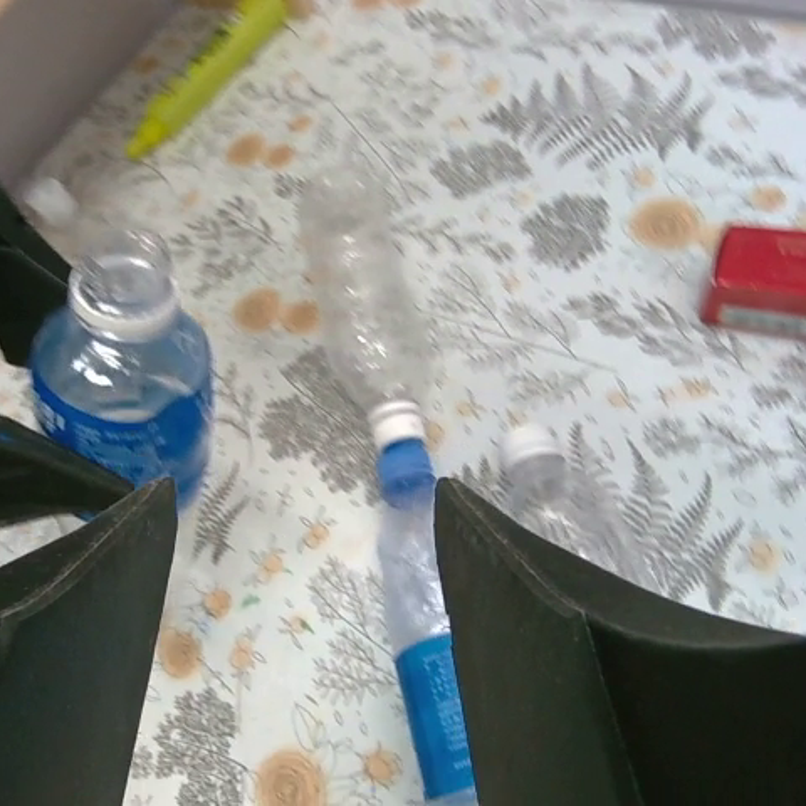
Towing the bottle at pixel (120, 361) and the white cap at pixel (531, 440) away from the lens together, is the bottle at pixel (120, 361) the trailing one?
yes
If someone wants to set a spoon beside the white cap at pixel (531, 440) on the side opposite the gripper, which side, left or right, in the camera's view should they use?
right
In 'the bottle at pixel (120, 361) is ___ the camera than the white cap at pixel (531, 440)', which phrase, farther from or closer to, would make the sentence wrong?
farther from
The bottle at pixel (120, 361) would linger in the frame longest under a pan in which direction, left or right?
left
